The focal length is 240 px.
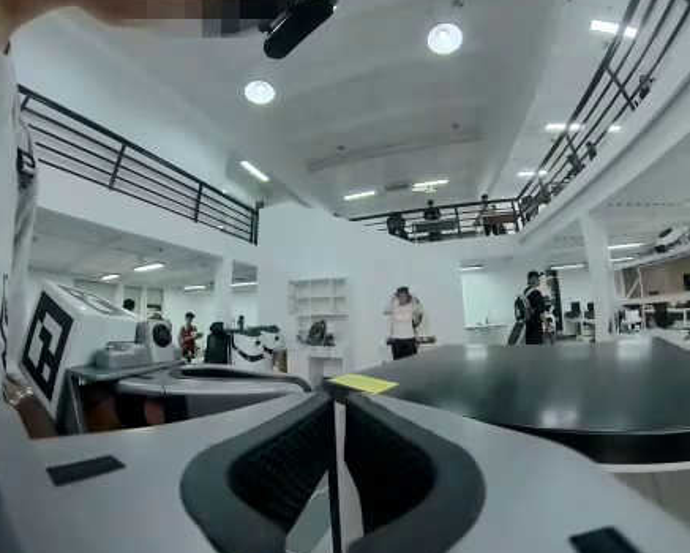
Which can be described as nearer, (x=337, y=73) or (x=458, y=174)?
(x=337, y=73)

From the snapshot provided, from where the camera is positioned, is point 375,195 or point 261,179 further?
point 375,195

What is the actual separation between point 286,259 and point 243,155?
2.59m

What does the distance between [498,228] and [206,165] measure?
613.9cm

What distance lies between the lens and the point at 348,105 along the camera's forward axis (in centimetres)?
391.9

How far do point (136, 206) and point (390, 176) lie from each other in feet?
18.37

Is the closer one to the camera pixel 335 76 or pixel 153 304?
pixel 335 76

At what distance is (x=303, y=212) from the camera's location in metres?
4.45

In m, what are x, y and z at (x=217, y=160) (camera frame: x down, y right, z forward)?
(-2.359, -2.571, 4.199)

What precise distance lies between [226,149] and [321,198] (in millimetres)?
2901

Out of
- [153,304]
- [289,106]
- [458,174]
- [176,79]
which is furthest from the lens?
[458,174]

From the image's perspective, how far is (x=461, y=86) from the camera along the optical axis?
342.3cm

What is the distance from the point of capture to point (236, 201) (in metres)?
4.56

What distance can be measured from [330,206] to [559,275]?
640.6 centimetres

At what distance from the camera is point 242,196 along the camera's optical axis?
503.2 centimetres

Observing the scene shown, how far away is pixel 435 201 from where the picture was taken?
6.12 m

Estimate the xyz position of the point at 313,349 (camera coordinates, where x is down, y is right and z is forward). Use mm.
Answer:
(1153, -492, 3625)

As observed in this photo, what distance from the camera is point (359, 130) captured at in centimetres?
458.5

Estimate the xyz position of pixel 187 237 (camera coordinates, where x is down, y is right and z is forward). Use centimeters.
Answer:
(-63.8, -257.3, 344.1)

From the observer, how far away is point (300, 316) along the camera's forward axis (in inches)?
153.50

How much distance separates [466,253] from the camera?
4.63m

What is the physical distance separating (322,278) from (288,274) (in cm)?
70.4

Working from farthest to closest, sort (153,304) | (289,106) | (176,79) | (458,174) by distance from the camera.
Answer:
(458,174), (153,304), (289,106), (176,79)
